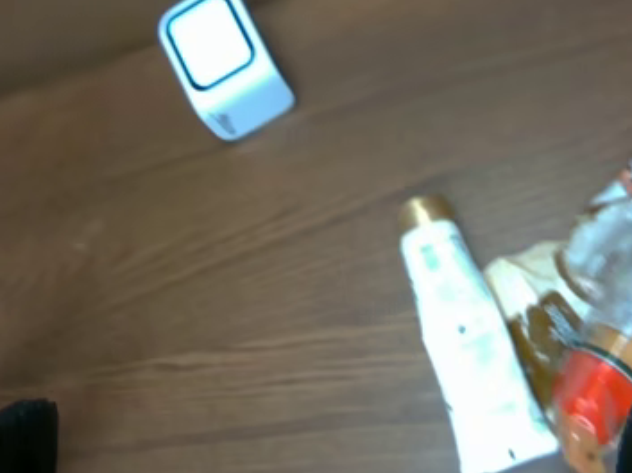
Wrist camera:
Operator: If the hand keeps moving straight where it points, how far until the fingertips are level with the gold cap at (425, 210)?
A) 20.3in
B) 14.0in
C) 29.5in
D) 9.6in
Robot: B
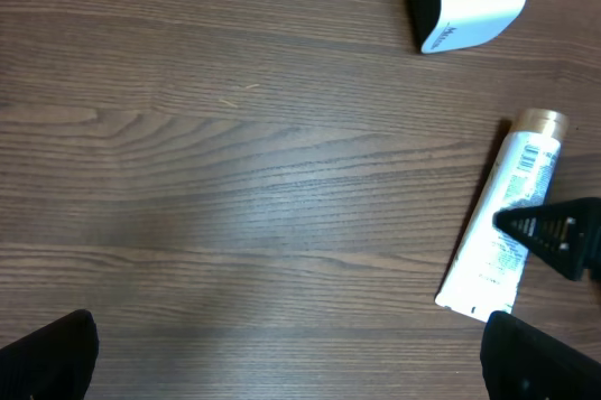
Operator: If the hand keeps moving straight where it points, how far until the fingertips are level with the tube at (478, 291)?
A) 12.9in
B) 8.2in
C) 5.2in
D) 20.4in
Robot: B
